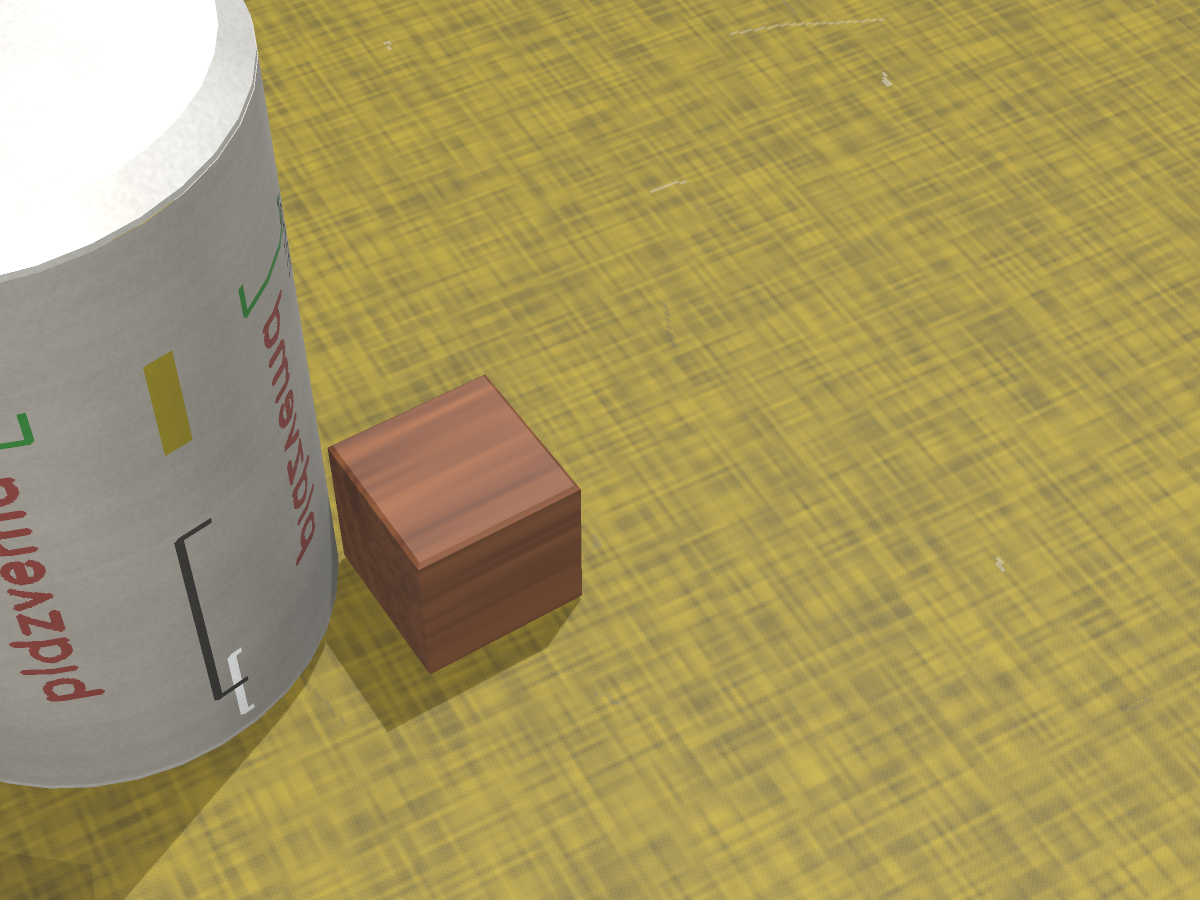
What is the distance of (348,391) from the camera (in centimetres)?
35.4

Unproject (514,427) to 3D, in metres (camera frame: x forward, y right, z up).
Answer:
(0.311, -0.013, 0.003)

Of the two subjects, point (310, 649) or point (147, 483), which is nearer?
point (147, 483)

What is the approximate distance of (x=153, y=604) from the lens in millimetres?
272

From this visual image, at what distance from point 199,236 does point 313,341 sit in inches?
4.87

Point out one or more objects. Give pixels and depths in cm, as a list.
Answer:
- cube (458, 521): 29.9 cm

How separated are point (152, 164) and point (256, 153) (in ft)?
0.067

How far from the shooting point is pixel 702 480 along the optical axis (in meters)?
0.341

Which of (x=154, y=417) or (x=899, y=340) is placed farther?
(x=899, y=340)

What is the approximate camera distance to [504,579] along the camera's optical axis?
30.8cm

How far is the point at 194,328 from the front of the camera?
24.5 cm

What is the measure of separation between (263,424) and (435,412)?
4.8 centimetres

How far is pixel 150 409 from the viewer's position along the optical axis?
0.811ft

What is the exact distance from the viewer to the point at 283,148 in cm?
39.5

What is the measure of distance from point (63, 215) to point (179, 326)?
2.4 cm

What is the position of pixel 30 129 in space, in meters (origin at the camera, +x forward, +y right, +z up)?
(0.231, -0.065, 0.036)

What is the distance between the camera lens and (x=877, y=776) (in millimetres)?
303

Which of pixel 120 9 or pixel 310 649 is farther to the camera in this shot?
pixel 310 649
